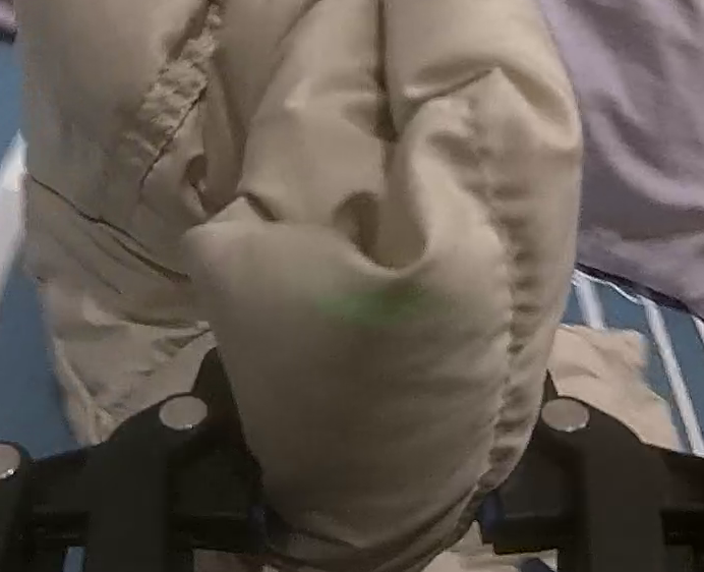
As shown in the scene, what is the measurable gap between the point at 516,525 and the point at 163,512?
42 mm

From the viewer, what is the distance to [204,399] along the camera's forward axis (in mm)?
86

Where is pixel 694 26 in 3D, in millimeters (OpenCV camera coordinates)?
(324, -228, 487)

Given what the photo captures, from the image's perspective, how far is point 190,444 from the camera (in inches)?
3.11

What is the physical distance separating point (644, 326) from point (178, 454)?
67.5 centimetres

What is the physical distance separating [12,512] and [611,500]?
7.0 centimetres

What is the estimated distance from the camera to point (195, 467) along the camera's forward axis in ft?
0.258

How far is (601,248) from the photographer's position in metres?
0.622

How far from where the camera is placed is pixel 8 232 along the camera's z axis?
1.032ft

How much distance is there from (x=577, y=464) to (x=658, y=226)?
2.067ft

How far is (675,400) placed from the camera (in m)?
0.602

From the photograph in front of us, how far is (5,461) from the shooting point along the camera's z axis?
72 millimetres

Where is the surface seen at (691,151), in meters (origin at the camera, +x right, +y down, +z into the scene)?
(0.354, -0.126, 0.575)

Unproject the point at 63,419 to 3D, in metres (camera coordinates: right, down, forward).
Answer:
(-0.140, 0.072, 0.283)

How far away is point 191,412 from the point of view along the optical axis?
0.084 meters

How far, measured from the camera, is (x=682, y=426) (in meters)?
0.578
